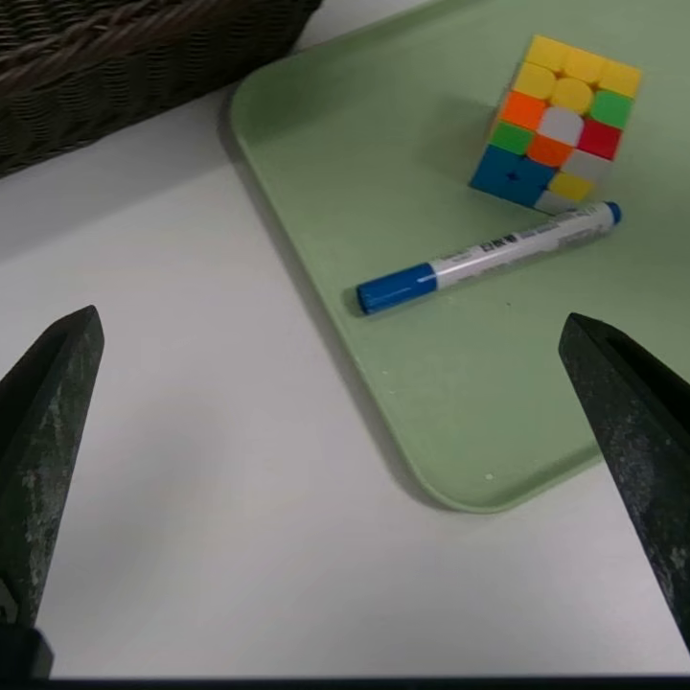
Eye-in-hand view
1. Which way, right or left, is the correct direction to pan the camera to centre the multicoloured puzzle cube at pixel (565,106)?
right
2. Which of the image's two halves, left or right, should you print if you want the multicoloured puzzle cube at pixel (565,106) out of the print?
left
